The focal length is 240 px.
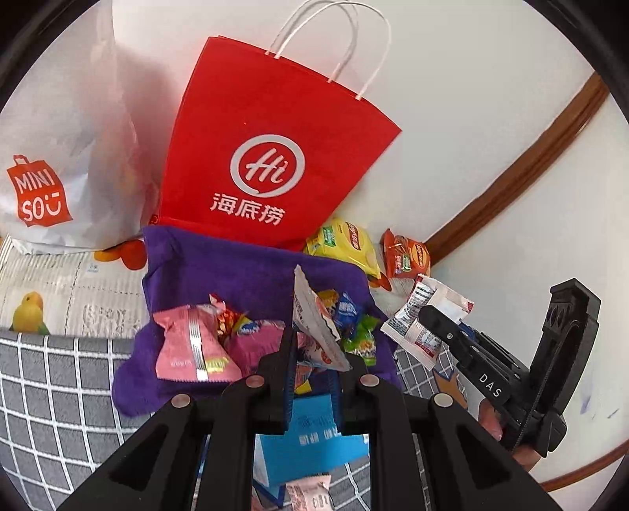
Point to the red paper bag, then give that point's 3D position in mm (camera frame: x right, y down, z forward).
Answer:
(271, 157), at (-42, -125, 241)

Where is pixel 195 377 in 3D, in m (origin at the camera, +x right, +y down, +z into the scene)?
(-0.100, 0.092, 0.181)

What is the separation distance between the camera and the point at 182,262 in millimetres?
289

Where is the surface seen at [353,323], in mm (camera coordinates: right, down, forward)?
(60, 69, 324)

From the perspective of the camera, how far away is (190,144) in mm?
198

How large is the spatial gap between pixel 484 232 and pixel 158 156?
770 mm

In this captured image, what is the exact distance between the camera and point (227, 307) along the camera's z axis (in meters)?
0.292

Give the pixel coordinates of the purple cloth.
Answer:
[236,267]

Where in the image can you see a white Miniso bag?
(51, 157)

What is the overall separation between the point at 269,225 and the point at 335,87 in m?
0.198

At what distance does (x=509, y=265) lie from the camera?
1.575 feet

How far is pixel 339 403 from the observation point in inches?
2.74

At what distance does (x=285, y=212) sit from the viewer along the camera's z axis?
1.026ft

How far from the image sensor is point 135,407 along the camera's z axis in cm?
15.7

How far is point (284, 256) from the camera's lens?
365mm

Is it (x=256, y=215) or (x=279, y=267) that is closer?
(x=256, y=215)

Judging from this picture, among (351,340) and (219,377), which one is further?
(351,340)

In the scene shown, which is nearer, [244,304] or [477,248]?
[244,304]

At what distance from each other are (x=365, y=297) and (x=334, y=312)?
0.123 metres

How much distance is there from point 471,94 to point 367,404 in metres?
0.494
